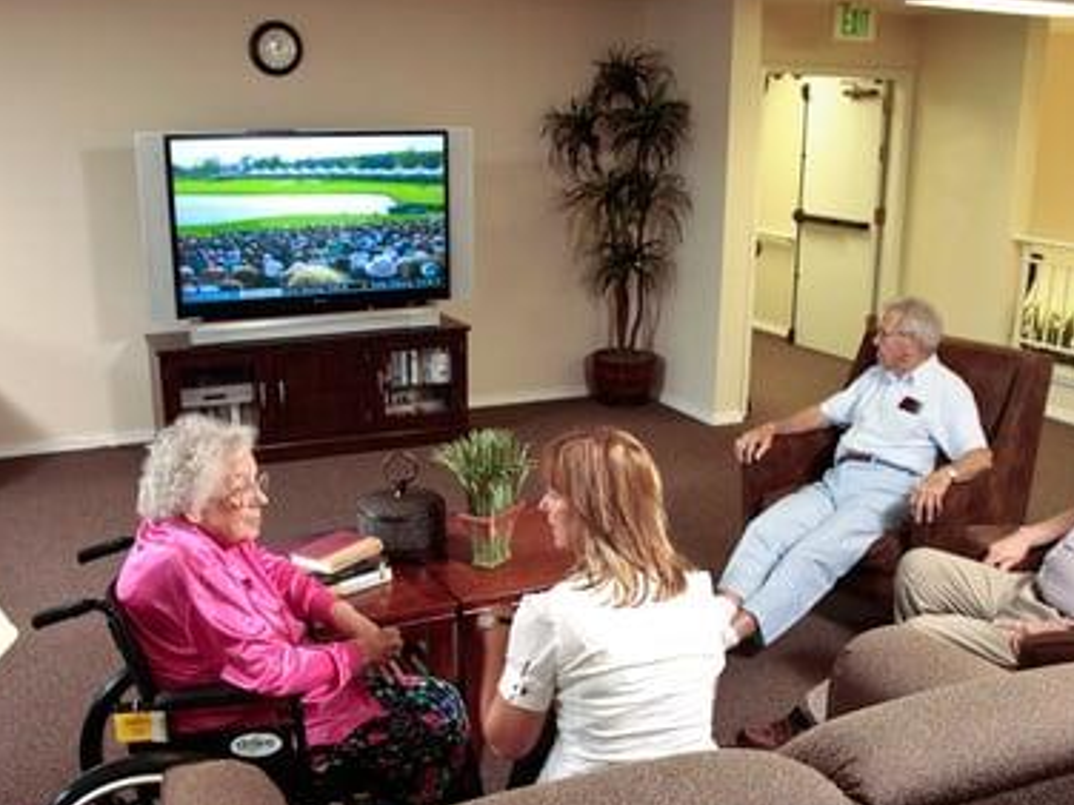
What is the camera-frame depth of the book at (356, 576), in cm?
299.5
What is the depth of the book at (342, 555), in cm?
303.7
